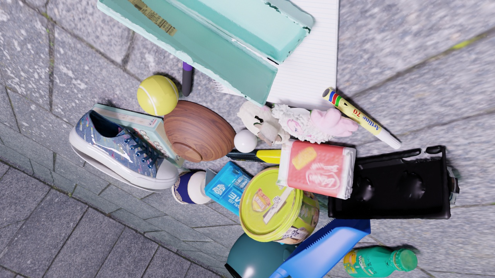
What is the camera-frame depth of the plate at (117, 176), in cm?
81.6
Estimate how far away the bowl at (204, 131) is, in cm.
66.0
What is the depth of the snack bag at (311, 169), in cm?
54.9
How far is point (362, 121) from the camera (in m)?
0.443
